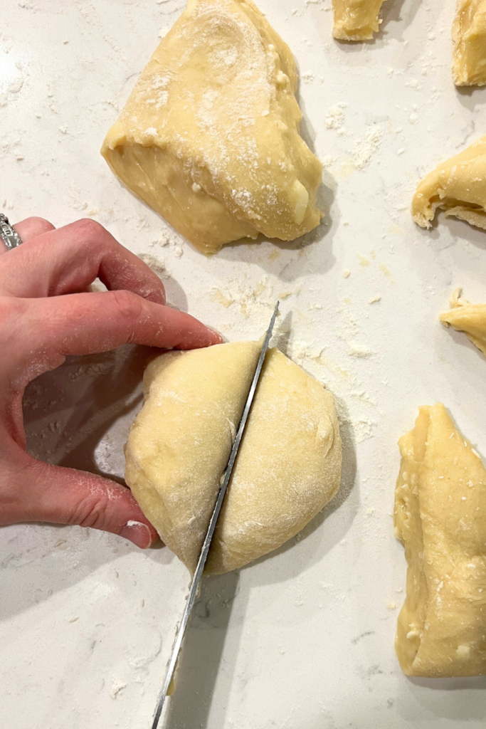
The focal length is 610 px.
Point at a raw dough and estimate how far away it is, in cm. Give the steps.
Position in the image: (204, 447)
Edge pixels: (213, 572), (250, 342)
Apparent size = √((250 - 213)² + (572 - 342)²) = 233 px
Physical size ≈ 9.8 cm
Depth = focal length × physical size / apparent size = 610 × 9.8 / 233 = 25.7 cm
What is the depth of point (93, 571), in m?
0.288
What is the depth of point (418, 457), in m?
0.272
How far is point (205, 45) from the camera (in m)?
0.266
